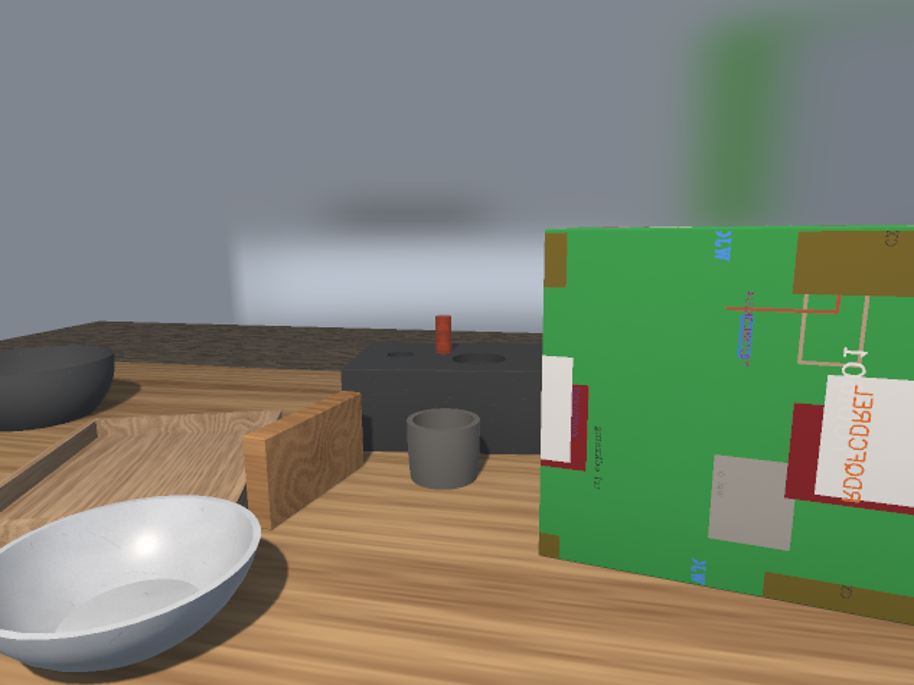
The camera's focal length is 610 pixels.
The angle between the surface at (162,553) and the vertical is 44 degrees.
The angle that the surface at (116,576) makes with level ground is 36 degrees.
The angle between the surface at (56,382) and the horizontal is 84 degrees.
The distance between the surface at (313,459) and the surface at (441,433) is 7.5 cm.
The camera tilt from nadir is 79 degrees.
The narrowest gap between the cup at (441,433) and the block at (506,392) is 1.6 cm.
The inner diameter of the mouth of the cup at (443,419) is 3.8 cm.
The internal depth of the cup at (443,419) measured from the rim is 3.3 cm.
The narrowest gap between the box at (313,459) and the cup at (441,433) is 3.3 cm.
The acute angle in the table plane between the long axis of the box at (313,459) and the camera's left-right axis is 68 degrees.
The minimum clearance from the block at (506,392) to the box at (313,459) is 2.2 cm.
